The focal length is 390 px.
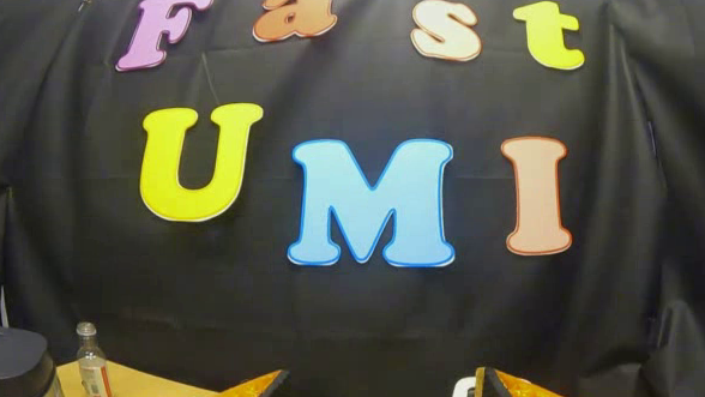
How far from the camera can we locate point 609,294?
71.7cm

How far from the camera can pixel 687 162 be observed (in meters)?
0.643

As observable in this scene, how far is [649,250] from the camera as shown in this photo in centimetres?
70.3

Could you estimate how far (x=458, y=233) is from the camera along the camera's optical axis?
2.605ft

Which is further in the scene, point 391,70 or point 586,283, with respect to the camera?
point 391,70

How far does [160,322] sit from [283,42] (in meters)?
0.851

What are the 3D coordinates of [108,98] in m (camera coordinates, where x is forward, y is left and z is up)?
(0.882, 0.690, 0.320)

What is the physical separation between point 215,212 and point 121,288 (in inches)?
14.05

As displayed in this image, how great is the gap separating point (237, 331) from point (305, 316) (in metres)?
0.166

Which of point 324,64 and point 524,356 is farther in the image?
point 324,64

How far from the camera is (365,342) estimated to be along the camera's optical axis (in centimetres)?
76.0

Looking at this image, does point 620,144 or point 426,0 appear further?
point 426,0

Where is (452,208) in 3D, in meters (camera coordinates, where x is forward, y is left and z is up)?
(0.807, -0.216, -0.023)

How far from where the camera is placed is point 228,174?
833 millimetres

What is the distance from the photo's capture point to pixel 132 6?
3.059 ft

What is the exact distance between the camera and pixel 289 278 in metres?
0.799

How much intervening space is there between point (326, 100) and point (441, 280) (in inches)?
20.92

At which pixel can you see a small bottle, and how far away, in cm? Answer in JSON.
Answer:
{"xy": [95, 366], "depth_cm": 55.2}
